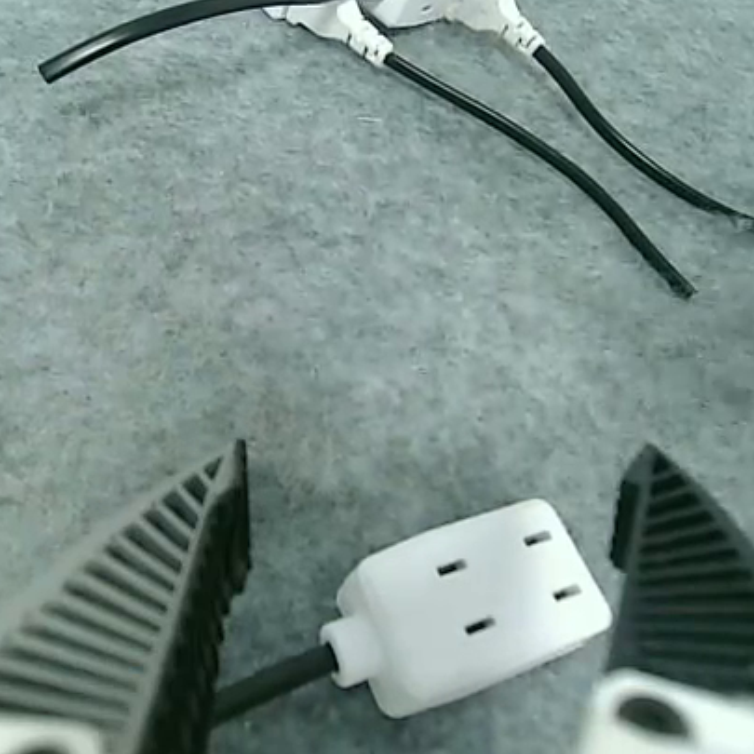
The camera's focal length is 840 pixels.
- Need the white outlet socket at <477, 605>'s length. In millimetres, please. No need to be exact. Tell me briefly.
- I'd guess 56 millimeters.
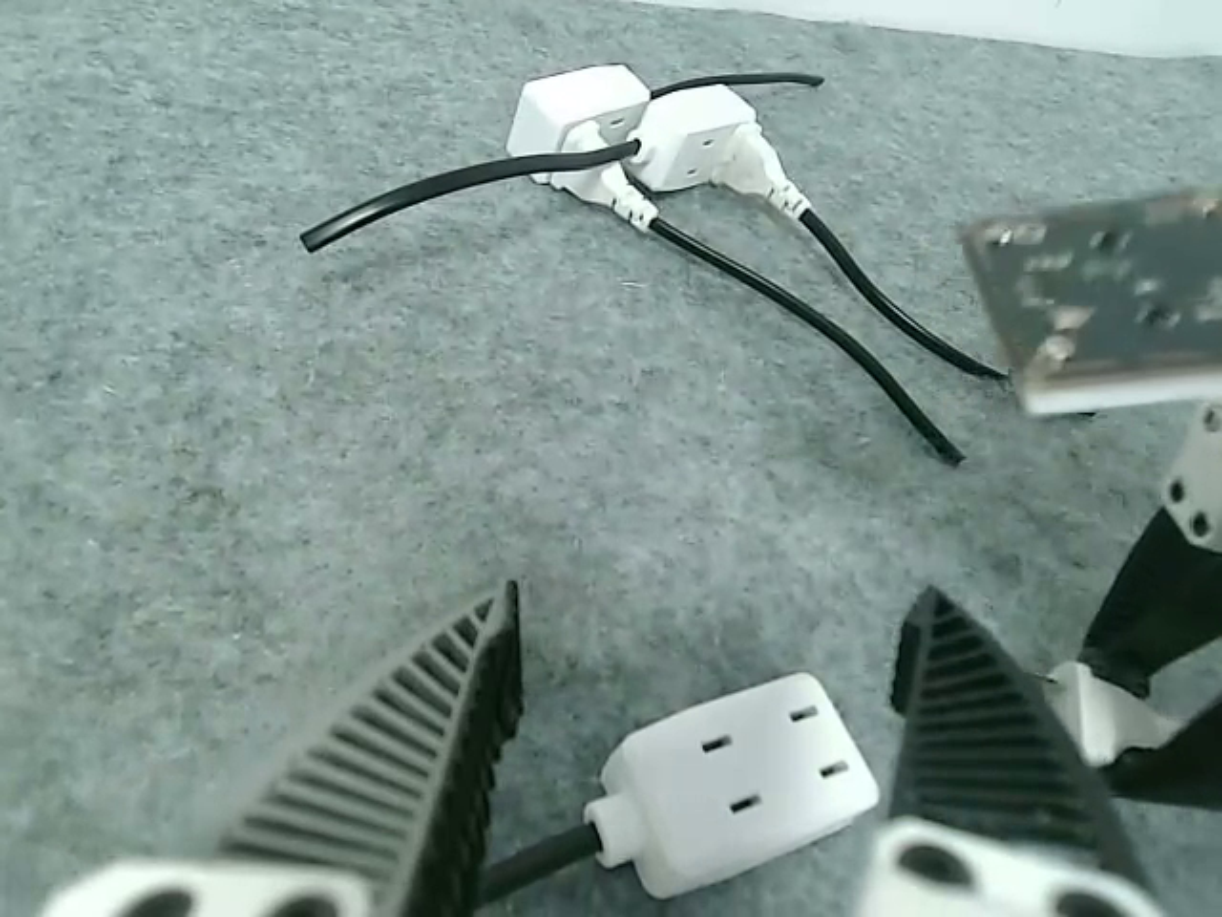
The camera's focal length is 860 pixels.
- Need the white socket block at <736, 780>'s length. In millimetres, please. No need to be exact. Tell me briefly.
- I'd guess 57 millimeters.
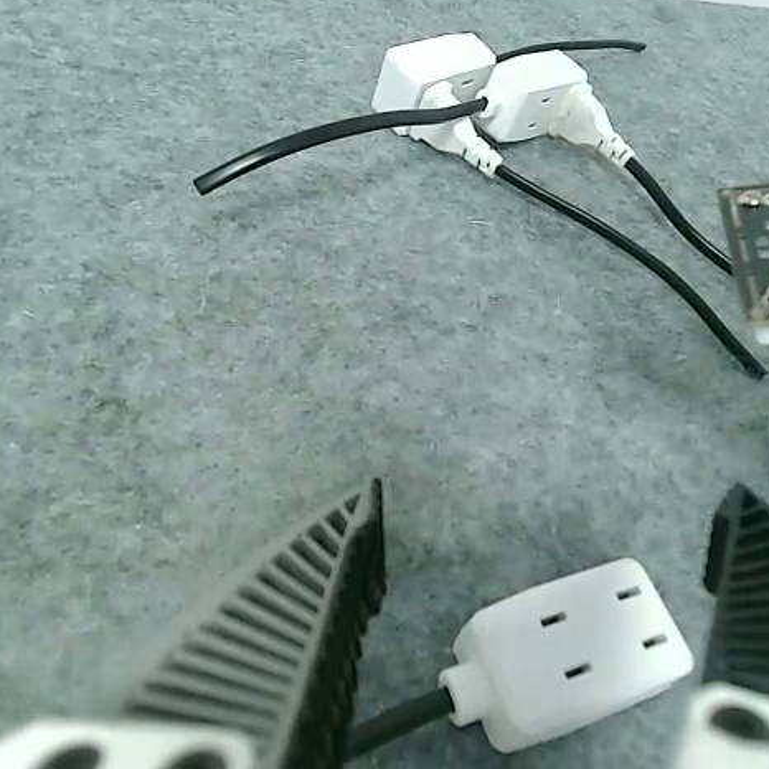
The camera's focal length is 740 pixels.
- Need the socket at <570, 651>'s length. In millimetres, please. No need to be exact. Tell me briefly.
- I'd guess 56 millimeters.
